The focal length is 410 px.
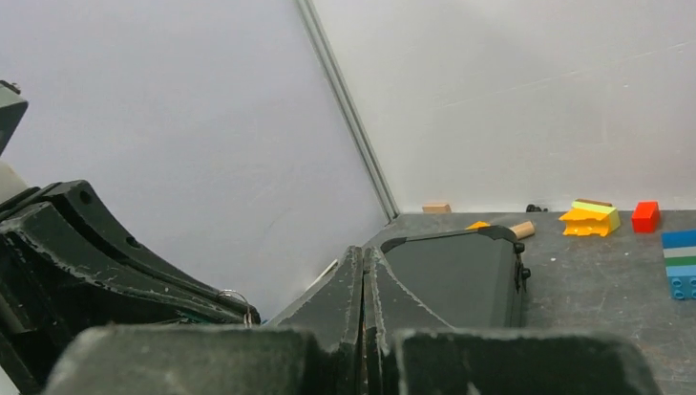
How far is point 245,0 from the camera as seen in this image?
905mm

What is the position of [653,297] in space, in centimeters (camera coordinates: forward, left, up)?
(46.4, -36.2, -11.9)

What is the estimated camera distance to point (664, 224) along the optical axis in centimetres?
57.8

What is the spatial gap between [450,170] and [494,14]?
341 millimetres

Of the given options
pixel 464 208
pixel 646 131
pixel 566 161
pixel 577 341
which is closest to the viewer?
pixel 577 341

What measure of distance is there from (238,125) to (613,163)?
715 mm

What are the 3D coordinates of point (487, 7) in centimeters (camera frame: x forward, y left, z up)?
(69.6, -23.8, 32.4)

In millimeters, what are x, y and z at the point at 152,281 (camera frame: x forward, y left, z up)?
(213, 99, -43)

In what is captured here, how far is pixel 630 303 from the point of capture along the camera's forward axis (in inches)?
18.56

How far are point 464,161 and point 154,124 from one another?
2.044 feet

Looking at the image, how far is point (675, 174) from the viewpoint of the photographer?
0.601 m

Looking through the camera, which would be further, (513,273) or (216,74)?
(216,74)

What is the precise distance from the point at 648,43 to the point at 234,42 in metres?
0.746

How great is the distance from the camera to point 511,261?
497mm

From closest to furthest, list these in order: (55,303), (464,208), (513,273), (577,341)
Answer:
(577,341) < (55,303) < (513,273) < (464,208)

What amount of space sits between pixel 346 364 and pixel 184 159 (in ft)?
2.763

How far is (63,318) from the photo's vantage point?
7.71 inches

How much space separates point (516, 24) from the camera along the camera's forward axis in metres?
0.674

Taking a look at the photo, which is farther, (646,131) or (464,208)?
(464,208)

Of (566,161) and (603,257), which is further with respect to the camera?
(566,161)

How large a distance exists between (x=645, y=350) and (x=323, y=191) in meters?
0.730

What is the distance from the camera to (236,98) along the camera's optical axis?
888 mm

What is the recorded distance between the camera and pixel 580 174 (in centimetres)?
71.1
